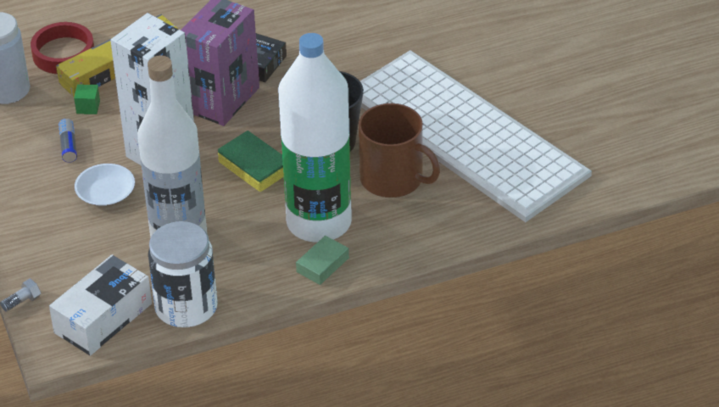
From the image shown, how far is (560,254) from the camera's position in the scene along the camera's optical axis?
381.9 centimetres

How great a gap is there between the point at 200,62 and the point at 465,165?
0.393 metres

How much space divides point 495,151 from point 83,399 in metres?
1.133

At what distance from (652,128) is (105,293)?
32.16 inches

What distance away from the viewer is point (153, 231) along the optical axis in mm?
2653

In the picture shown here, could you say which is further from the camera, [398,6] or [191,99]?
[398,6]

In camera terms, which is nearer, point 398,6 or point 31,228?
point 31,228

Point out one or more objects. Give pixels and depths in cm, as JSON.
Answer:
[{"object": "keyboard", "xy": [476, 137], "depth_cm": 279.8}, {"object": "jar", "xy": [182, 274], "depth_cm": 250.1}]

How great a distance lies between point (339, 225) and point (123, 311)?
0.316 meters

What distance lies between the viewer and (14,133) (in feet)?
9.339

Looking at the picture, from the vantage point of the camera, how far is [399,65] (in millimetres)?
2912

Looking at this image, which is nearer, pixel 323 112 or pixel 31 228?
pixel 323 112

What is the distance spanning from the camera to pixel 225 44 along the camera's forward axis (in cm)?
276.7

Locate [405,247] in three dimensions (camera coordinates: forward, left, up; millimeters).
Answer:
(2671, -61, -58)

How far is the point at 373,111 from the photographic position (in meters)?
2.732

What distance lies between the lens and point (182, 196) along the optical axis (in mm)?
2595

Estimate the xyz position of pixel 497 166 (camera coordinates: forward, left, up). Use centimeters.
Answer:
(275.5, -18.9, 5.1)

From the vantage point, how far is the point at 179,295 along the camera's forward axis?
252.6 cm
